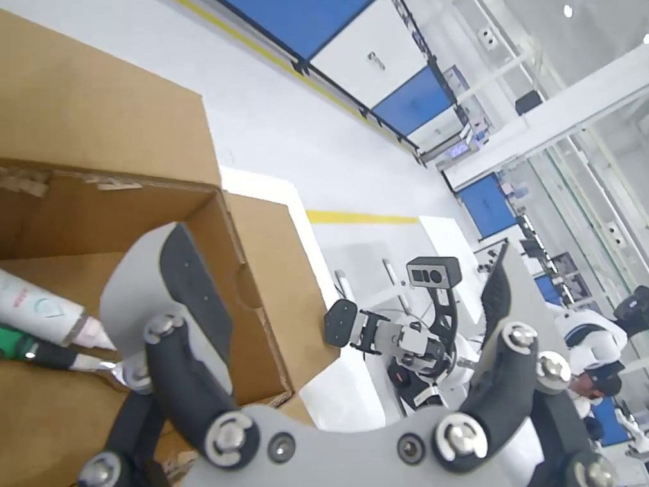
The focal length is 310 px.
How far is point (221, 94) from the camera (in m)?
1.96
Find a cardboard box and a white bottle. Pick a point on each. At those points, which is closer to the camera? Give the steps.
Cardboard box: at (60, 150), depth: about 21.5 cm
White bottle: at (11, 301), depth: about 24.3 cm
Compare the depths: 21.5 < 24.3
Closer to the camera: cardboard box
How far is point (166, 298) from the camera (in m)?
0.07
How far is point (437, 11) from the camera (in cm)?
467.2
